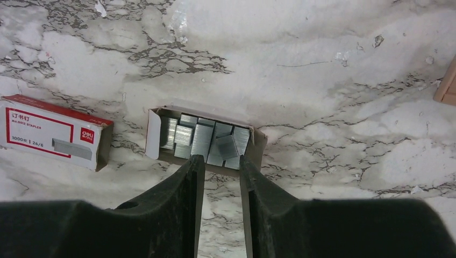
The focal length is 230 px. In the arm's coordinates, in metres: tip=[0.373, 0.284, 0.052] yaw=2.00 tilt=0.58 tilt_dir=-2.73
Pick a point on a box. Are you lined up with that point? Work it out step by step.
Box: at (48, 130)
Going straight down, the gripper lands at: (222, 147)
Error right in the picture ≈ -0.120 m
Error up in the picture ≈ 0.017 m
Picture right, in the arm's axes = (cos(yaw), sin(yaw)) = (cos(2.00), sin(2.00)) = (-0.416, 0.909)
Picture up, in the arm's axes = (-sin(yaw), cos(yaw)) = (-0.909, -0.416)
Move = error right × picture right + error up × picture up = -0.120 × (-0.416, 0.909) + 0.017 × (-0.909, -0.416) = (0.034, -0.116) m
New position = tip + move = (0.373, 0.284) + (0.034, -0.116) = (0.407, 0.168) m
Length of the move = √(0.034² + (-0.116)²) = 0.121 m
Lined up (within 0.02 m)? 0.121 ≥ 0.02, so no
